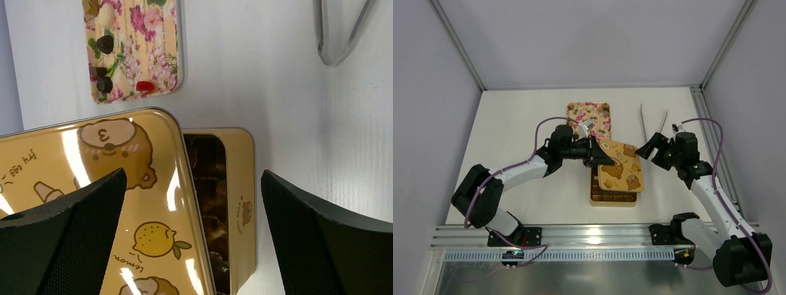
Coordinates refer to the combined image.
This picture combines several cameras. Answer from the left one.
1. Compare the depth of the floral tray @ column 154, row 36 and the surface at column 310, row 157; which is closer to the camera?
The surface at column 310, row 157.
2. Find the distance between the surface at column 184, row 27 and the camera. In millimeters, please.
299 millimeters.
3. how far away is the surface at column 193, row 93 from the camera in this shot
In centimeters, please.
30.4 centimeters.
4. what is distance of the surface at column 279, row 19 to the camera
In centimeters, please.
22.9 centimeters.
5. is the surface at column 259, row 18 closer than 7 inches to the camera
No.
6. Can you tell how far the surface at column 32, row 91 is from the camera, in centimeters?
64.1 centimeters.
